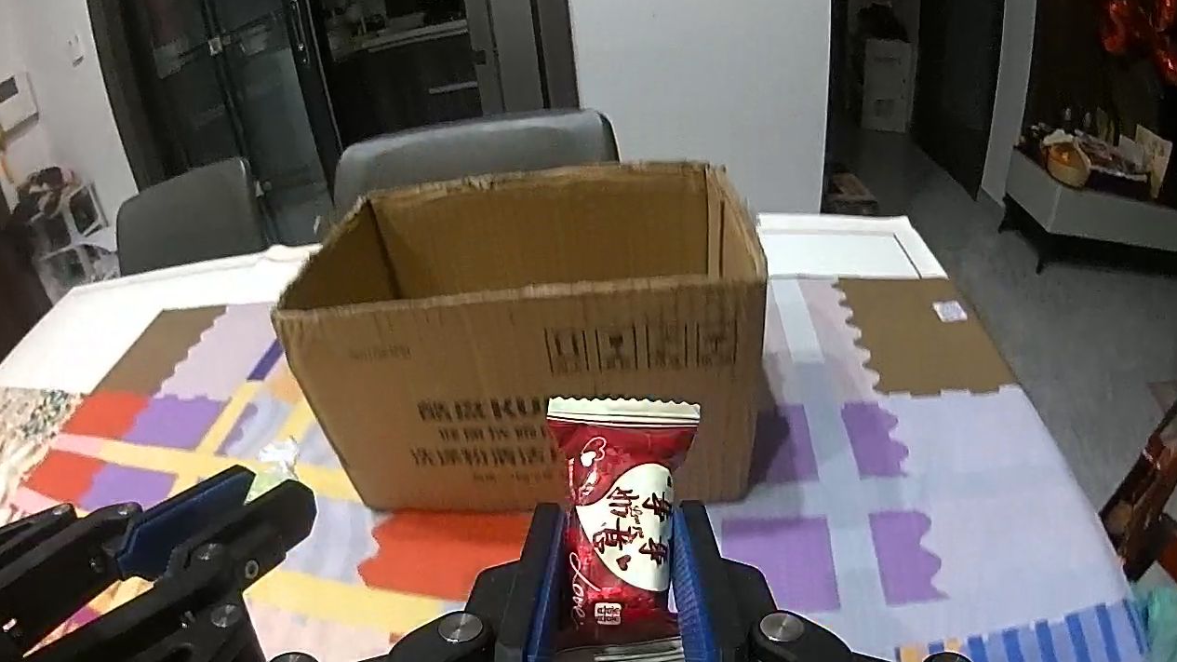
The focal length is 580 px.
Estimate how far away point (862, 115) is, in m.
3.02
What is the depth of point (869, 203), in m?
1.74
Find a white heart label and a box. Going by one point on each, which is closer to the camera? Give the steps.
White heart label: pixel (621, 525), depth ≈ 11.1 cm
Box: pixel (527, 330), depth ≈ 24.2 cm
Compare the depths: 11.1 < 24.2
Answer: white heart label
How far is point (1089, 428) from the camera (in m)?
1.21
